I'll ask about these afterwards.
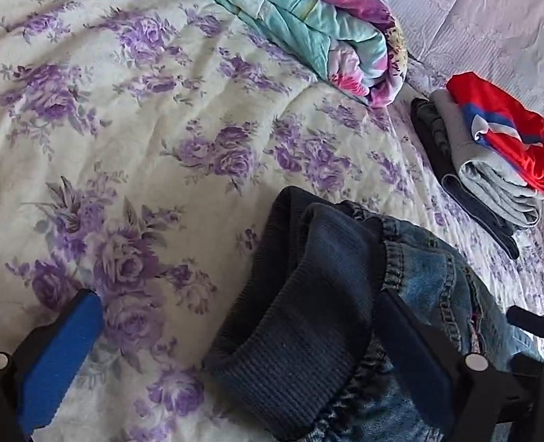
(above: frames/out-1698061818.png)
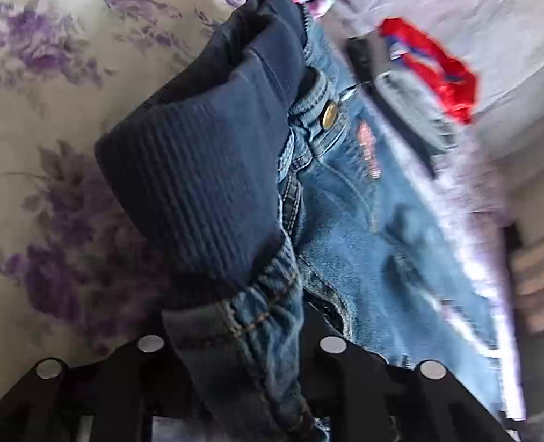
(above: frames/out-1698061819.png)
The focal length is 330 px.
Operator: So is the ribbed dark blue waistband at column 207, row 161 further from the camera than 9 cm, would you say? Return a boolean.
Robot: false
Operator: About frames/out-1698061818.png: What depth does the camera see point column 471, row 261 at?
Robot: about 34 cm
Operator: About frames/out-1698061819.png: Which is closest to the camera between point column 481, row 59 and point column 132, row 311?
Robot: point column 132, row 311
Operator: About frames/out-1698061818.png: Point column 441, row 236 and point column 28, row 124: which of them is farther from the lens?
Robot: point column 441, row 236
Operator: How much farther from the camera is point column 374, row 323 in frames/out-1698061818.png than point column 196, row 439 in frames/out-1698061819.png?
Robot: 3 cm
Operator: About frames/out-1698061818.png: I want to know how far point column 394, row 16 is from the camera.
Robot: about 30 cm
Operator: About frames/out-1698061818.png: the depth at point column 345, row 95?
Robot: about 34 cm
